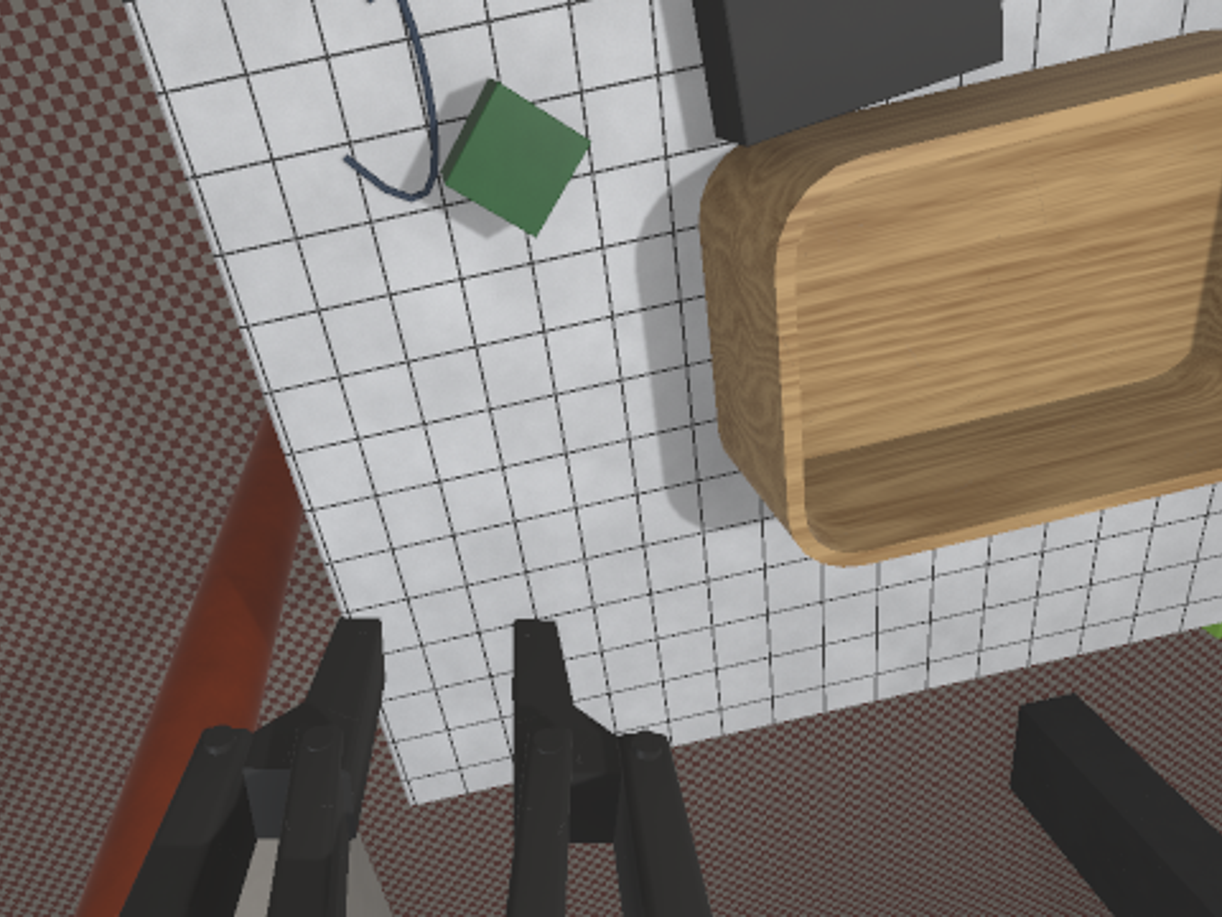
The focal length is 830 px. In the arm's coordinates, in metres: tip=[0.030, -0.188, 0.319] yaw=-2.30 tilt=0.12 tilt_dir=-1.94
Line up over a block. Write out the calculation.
Block: at (512, 159)
Going straight down, the gripper lands at: (422, 296)
Gap right in the picture: about 0.036 m
Gap up in the picture: about 0.065 m
Picture right, in the arm's axes = (cos(yaw), sin(yaw)) = (cos(-2.30), sin(-2.30)) = (-0.666, -0.746)
Picture up, in the arm's axes = (-sin(yaw), cos(yaw)) = (0.746, -0.666)
Move = gap right * picture right + gap up * picture up = 0.036 * (-0.666, -0.746) + 0.065 * (0.746, -0.666) = (0.025, -0.070) m
Goal = tip + move = (0.030, -0.188) + (0.025, -0.070) = (0.055, -0.258) m
Distance to move = sqrt(0.025^2 + (-0.070)^2) = 0.074 m
Lined up to begin with (within 0.02 m)? 0.074 >= 0.02, so no
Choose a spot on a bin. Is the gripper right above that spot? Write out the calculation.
Bin: at (1022, 294)
Going straight down, the gripper lands at: (422, 296)
Gap right in the picture: about 0.295 m
Gap up in the picture: about -0.005 m
Picture right, in the arm's axes = (cos(yaw), sin(yaw)) = (cos(-2.30), sin(-2.30)) = (-0.666, -0.746)
Picture up, in the arm's axes = (-sin(yaw), cos(yaw)) = (0.746, -0.666)
Move = gap right * picture right + gap up * picture up = 0.295 * (-0.666, -0.746) + (-0.005) * (0.746, -0.666) = (-0.200, -0.217) m
Goal = tip + move = (0.030, -0.188) + (-0.200, -0.217) = (-0.170, -0.405) m
Distance to move = sqrt((-0.200)^2 + (-0.217)^2) = 0.295 m
Lined up (within 0.02 m)? 0.295 >= 0.02, so no
